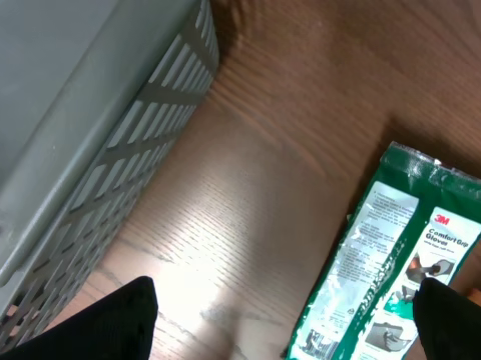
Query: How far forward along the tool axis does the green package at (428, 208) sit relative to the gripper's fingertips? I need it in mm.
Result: Roughly 224 mm ahead of the tips.
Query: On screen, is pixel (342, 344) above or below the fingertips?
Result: Pixel (342, 344) appears below the fingertips in the photo.
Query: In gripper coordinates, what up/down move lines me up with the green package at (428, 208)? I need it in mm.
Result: In the gripper frame, the vertical correction needed to align with the green package at (428, 208) is 105 mm down.
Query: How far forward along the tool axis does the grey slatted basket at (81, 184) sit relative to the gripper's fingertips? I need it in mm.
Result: Roughly 70 mm ahead of the tips.
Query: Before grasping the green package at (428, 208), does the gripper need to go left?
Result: No
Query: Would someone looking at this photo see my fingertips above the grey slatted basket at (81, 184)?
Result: No.
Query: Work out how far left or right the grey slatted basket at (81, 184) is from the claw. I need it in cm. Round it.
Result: Roughly 10 cm left for the grey slatted basket at (81, 184).
